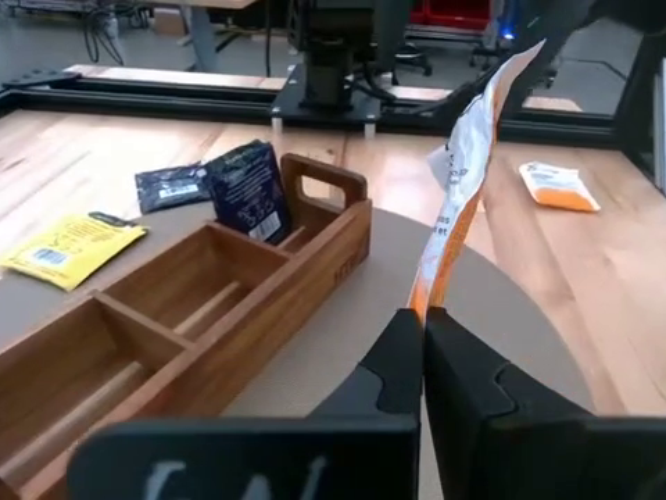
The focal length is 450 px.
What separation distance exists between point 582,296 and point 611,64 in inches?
161.80

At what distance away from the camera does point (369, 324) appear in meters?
0.284

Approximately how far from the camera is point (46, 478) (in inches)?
6.18

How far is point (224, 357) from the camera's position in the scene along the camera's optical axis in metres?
0.222

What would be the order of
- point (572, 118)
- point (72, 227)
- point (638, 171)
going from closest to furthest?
point (72, 227) < point (638, 171) < point (572, 118)

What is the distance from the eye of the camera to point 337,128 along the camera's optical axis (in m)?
0.530

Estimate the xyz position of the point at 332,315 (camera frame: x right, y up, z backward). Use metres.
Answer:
(0.000, -0.042, -0.289)

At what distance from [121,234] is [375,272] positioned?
19.3 cm

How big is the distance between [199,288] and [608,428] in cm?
27.3

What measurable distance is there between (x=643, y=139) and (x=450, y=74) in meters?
3.078

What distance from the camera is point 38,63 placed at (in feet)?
9.945

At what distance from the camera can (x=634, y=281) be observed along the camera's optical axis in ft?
1.045

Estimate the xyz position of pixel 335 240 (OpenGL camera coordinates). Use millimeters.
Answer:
(2, 6, -281)

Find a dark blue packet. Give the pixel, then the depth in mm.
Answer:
(251, 188), 303 mm

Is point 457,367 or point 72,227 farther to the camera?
point 72,227

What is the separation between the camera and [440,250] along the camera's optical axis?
115mm

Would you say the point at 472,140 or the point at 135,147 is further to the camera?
the point at 135,147

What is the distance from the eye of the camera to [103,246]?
0.340 meters
